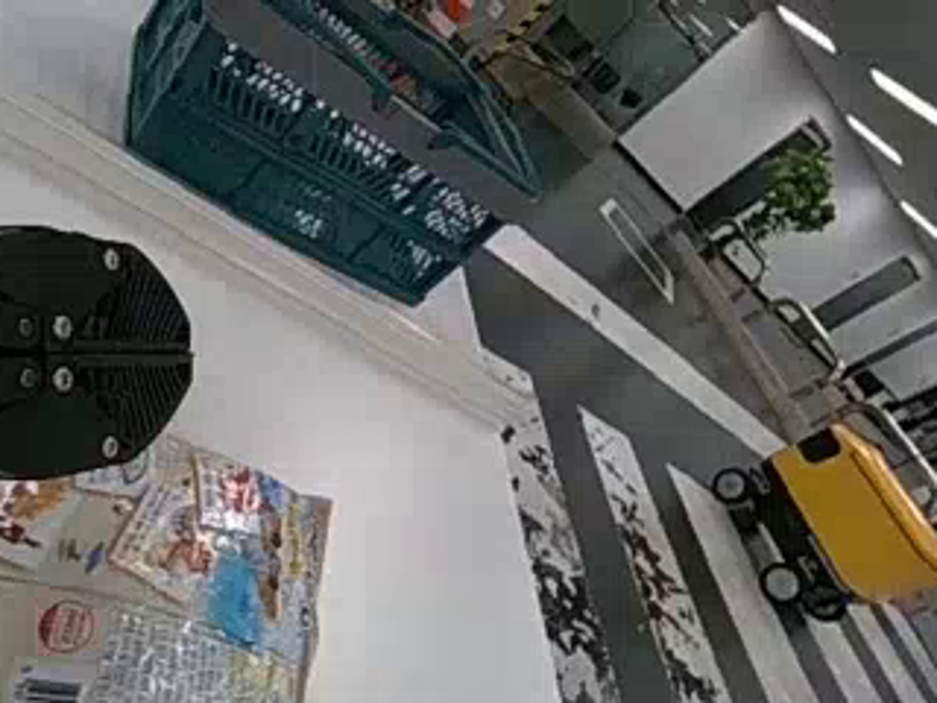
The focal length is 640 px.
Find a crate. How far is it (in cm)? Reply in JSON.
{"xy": [229, 124], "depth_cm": 43.3}
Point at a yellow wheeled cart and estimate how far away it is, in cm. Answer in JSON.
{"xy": [824, 493], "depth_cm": 303.0}
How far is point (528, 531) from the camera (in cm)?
194.2
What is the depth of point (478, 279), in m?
2.87
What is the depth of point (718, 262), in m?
8.48
